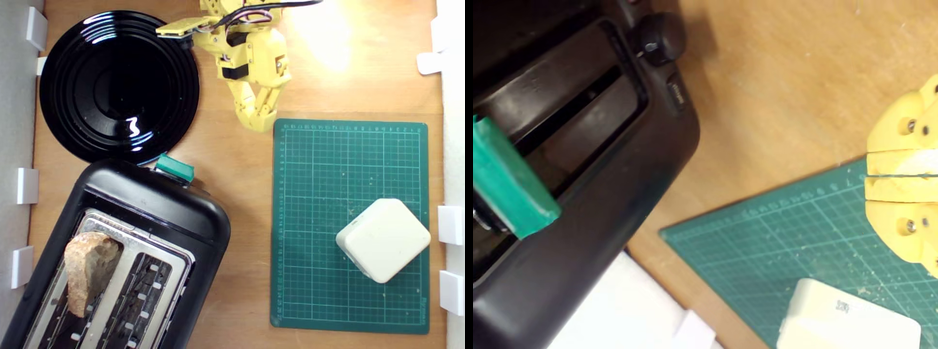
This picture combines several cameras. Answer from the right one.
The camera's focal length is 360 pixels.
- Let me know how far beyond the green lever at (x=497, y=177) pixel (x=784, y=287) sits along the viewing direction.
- 355 mm farther.
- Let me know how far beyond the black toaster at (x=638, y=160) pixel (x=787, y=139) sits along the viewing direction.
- 83 mm farther.
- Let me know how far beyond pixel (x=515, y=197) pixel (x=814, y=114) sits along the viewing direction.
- 163 mm farther.
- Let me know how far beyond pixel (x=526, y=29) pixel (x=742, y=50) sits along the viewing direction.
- 121 mm farther.
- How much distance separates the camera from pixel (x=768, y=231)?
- 458 mm or so.
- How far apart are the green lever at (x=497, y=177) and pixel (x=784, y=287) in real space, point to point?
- Around 441 mm, point to point.
